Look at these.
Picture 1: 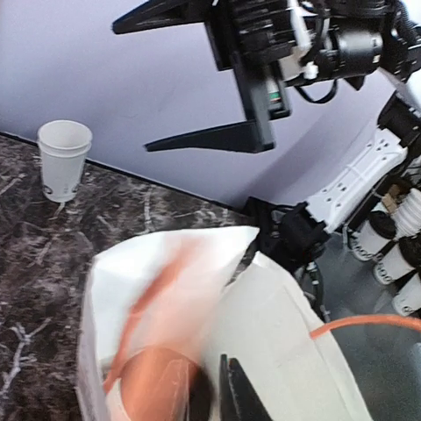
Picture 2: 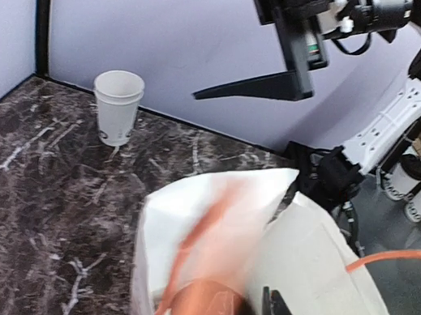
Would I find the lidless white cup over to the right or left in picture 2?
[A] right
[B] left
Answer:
[B] left
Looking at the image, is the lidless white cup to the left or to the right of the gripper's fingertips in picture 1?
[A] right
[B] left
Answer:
[B] left
